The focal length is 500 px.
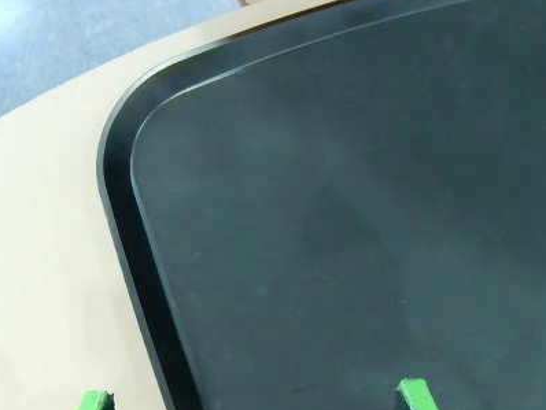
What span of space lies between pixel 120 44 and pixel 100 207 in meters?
1.214

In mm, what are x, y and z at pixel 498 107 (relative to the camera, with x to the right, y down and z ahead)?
(122, -55, 248)

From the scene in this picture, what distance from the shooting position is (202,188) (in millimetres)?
246

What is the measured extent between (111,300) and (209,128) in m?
0.102

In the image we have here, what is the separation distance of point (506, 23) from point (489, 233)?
13.2cm

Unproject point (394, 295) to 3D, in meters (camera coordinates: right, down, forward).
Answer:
(0.057, 0.041, 0.225)

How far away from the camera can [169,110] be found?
26.0cm

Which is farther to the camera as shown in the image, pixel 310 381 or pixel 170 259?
pixel 170 259

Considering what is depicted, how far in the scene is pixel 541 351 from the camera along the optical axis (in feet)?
0.693

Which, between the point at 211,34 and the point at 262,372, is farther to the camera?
the point at 211,34

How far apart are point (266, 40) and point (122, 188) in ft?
0.364

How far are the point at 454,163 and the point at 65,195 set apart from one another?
20.6 centimetres

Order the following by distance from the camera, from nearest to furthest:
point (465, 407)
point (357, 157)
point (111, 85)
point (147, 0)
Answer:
point (465, 407) < point (357, 157) < point (111, 85) < point (147, 0)

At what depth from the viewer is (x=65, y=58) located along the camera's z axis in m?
1.332

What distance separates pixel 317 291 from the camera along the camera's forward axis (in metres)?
0.228

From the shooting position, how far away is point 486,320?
21.8 cm

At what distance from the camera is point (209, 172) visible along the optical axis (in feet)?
0.816

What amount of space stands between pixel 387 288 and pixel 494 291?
0.054 m

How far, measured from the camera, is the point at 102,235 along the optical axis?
0.812 feet

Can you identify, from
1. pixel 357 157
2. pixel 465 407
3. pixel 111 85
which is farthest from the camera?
pixel 111 85

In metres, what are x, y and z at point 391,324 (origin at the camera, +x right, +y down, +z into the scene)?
(0.055, 0.054, 0.221)

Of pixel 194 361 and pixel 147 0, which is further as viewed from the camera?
pixel 147 0

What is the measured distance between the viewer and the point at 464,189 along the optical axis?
236 millimetres
